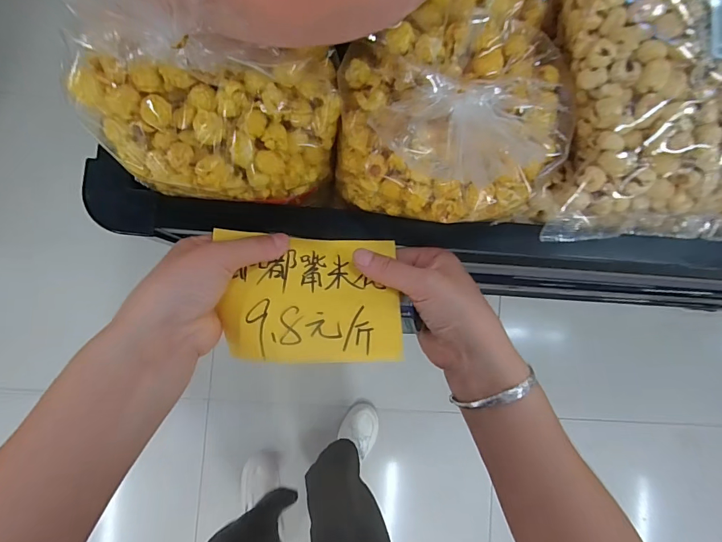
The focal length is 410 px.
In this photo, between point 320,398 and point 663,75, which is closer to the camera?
point 663,75

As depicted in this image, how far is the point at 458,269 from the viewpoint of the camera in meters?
0.312

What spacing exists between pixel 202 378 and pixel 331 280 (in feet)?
3.002

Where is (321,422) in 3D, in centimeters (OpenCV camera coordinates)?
(-10.6, 41.4, 110.9)

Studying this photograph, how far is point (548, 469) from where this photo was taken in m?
0.289

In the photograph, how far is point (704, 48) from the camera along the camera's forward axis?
10.02 inches

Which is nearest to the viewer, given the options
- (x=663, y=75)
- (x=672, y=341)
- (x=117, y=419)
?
(x=117, y=419)

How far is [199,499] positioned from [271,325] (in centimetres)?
103.6

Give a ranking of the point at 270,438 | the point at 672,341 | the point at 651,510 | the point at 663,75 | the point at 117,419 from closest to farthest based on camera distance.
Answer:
the point at 117,419 < the point at 663,75 < the point at 270,438 < the point at 672,341 < the point at 651,510

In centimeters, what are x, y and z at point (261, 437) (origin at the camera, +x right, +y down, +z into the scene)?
(-26.3, 43.9, 107.2)

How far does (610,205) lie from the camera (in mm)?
279

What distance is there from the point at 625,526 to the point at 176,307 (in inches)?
13.75

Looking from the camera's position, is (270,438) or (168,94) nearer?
(168,94)

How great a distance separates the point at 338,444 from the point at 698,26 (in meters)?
0.990

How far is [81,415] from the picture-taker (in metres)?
0.233

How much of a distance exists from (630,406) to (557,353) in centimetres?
31.4

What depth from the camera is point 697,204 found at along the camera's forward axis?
0.297 metres

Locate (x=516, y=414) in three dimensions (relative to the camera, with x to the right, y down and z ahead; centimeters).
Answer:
(11.1, 10.2, 29.0)

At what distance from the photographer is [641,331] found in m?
1.446

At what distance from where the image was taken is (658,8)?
0.866 ft

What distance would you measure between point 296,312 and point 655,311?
59.19 inches

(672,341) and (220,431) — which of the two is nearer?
(220,431)

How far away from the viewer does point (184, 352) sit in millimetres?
263
